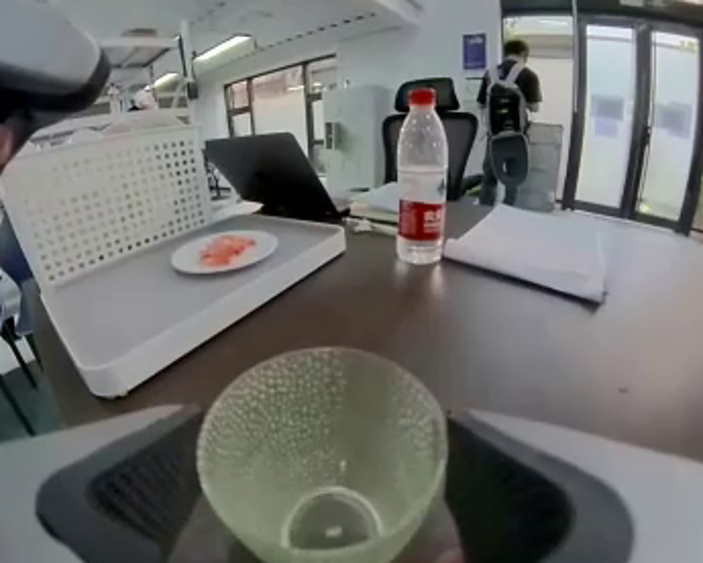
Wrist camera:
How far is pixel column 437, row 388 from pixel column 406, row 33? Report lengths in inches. approx 173 inches
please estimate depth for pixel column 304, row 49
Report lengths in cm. Roughly 398 centimetres.
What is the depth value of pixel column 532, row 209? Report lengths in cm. Looks like 339 centimetres.
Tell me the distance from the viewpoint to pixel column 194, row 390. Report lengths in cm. Maybe 22 centimetres.
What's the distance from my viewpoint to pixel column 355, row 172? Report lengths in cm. The depth is 374 centimetres.
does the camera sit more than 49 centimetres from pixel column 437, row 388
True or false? False
